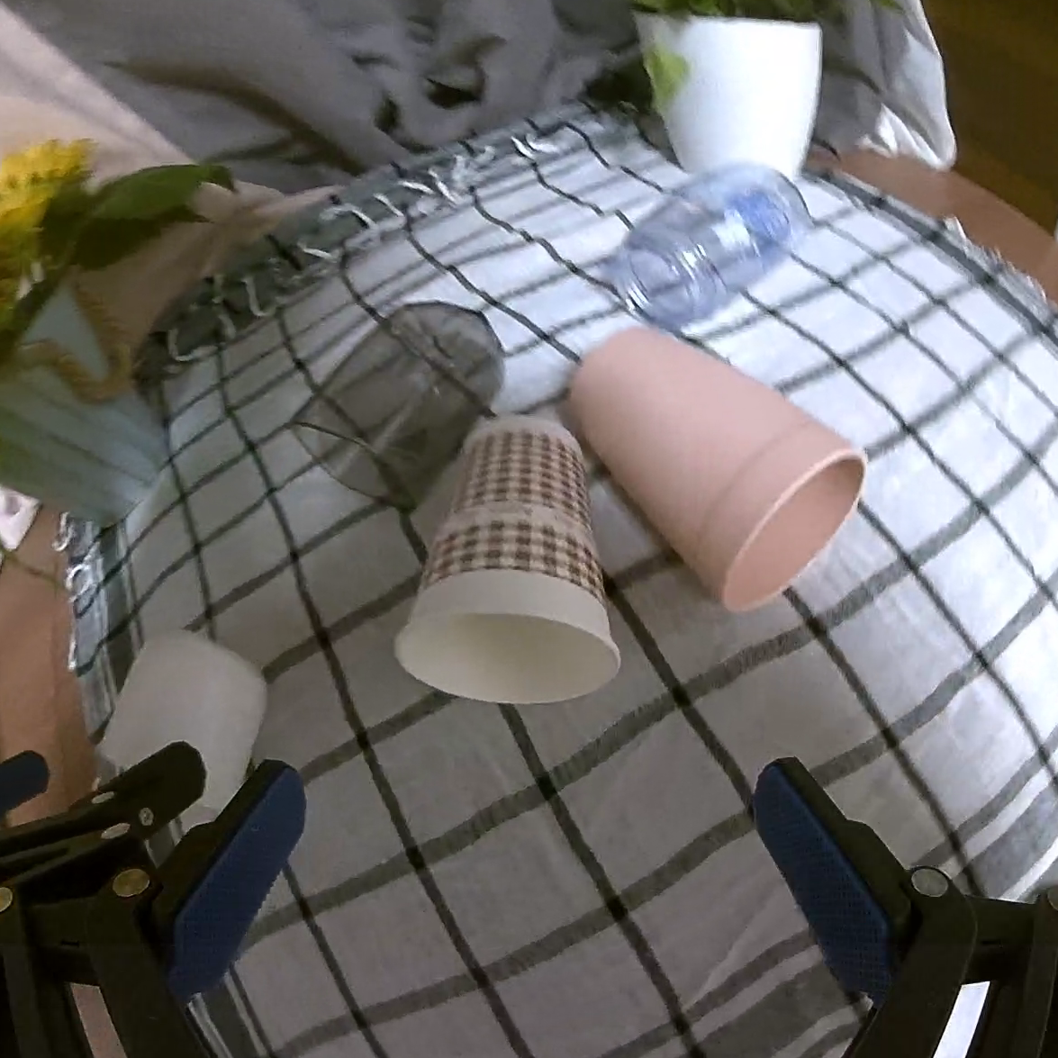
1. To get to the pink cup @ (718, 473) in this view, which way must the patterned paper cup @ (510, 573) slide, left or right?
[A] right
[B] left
[A]
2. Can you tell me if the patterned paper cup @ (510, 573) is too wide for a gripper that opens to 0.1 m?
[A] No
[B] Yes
[A]
